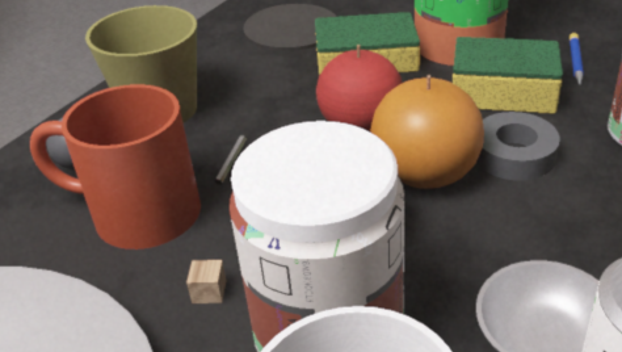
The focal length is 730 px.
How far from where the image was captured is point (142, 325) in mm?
461

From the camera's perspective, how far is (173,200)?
0.503 m

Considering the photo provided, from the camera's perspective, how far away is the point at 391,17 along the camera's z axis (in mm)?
692

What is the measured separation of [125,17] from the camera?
0.631 metres

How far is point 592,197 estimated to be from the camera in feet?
1.701

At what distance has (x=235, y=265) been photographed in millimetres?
494

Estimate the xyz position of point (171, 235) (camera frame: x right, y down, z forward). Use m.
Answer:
(-0.096, 0.041, 0.516)

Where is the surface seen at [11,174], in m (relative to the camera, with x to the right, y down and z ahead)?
(-0.232, -0.002, 0.593)

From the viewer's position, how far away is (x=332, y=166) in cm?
36.5

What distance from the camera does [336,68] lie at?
0.568 metres

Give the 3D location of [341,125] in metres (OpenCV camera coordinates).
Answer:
(0.017, -0.027, 0.392)

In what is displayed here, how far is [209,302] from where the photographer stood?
470 millimetres
